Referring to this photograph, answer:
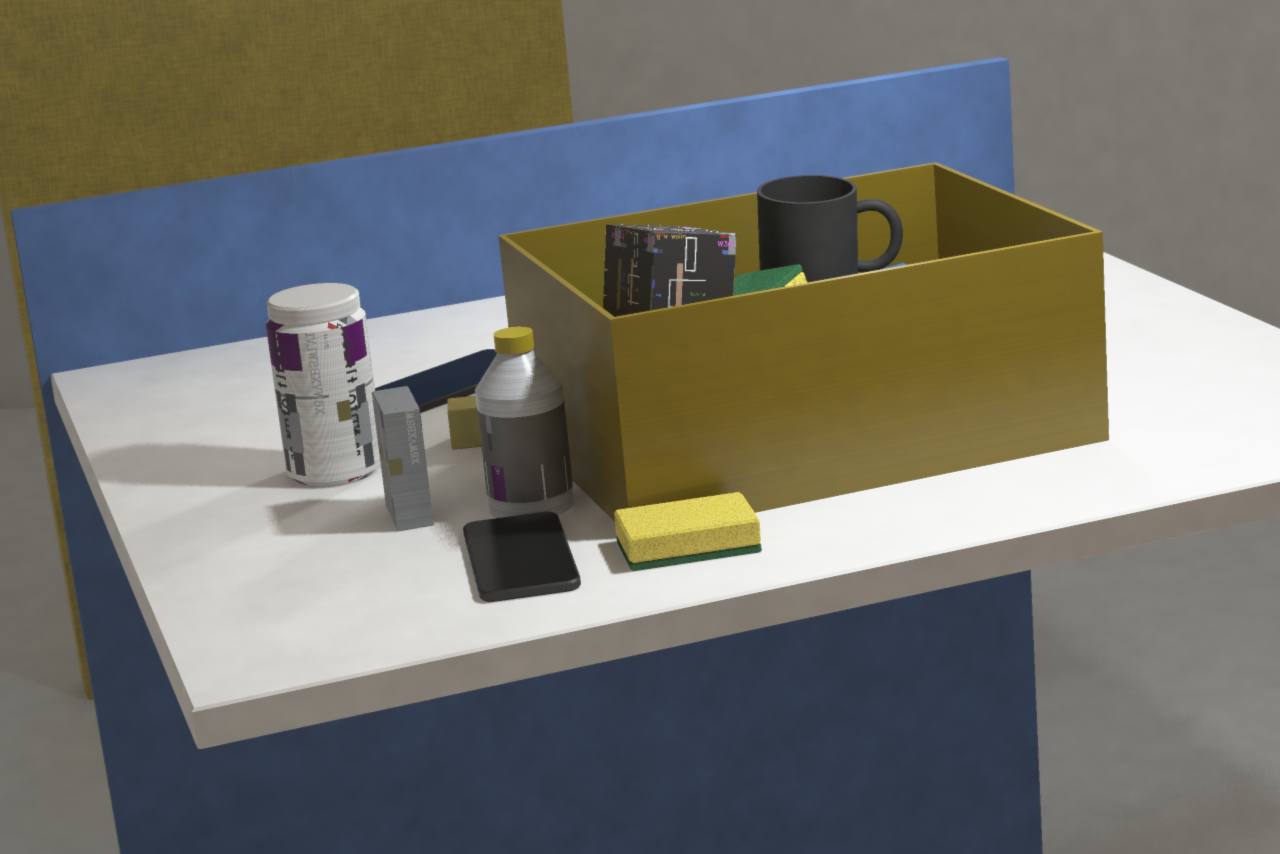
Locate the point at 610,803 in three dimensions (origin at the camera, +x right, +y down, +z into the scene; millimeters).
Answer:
(-32, 412, 2782)

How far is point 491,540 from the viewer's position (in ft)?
6.213

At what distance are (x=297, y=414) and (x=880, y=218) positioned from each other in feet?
1.780

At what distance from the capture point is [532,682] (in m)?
2.711

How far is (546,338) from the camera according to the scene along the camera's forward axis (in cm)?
202.6

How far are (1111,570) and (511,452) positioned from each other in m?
2.310

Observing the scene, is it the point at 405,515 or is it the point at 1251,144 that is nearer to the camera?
the point at 405,515

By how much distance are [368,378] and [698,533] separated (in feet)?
1.209

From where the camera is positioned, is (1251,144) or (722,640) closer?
(722,640)

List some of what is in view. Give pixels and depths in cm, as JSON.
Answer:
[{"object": "phone", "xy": [520, 557], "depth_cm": 185.5}, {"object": "bottle", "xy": [523, 430], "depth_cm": 192.7}]

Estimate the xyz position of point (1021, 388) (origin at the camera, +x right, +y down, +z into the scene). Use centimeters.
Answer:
(29.5, -3.0, 196.9)

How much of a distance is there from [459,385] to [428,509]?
335 mm

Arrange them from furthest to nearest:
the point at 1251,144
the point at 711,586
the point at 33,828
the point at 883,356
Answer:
1. the point at 1251,144
2. the point at 33,828
3. the point at 883,356
4. the point at 711,586

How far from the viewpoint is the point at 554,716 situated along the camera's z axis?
2731mm

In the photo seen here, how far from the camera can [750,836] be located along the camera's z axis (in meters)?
2.851

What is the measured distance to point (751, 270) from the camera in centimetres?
219.2

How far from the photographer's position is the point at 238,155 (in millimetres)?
3776

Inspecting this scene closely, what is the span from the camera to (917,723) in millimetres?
2880
